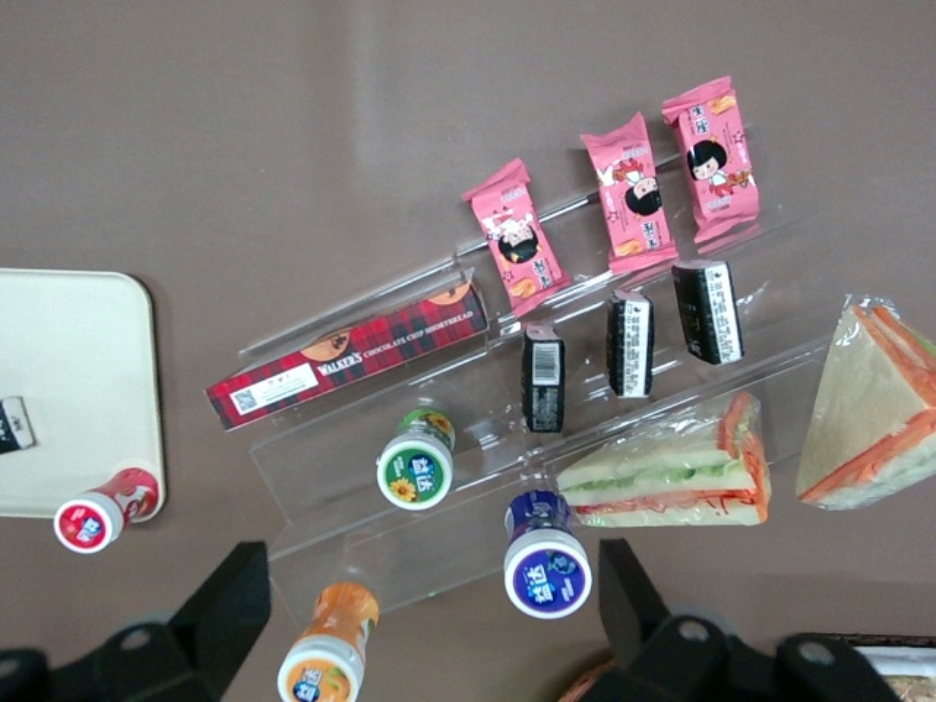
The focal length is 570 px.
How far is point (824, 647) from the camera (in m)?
0.089
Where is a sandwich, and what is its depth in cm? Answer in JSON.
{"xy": [869, 446], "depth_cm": 34.7}
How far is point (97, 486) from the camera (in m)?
0.601
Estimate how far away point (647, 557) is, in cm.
59.9
